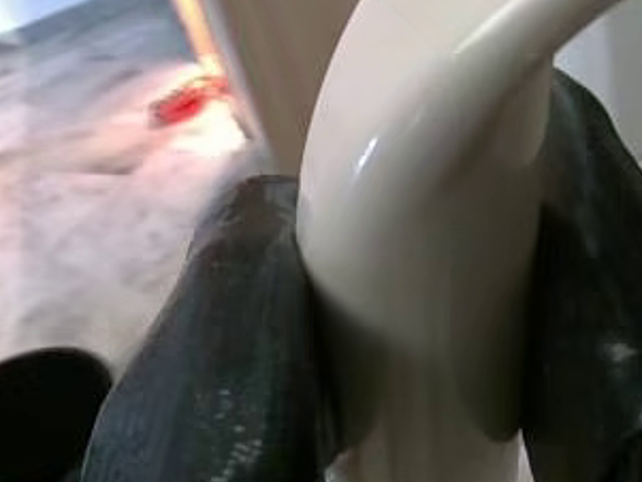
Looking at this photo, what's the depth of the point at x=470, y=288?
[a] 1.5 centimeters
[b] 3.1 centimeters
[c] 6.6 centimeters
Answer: [c] 6.6 centimeters
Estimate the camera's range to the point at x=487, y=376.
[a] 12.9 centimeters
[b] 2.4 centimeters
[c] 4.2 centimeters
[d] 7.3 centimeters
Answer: [d] 7.3 centimeters
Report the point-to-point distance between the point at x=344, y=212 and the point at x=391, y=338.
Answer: 1.3 centimeters
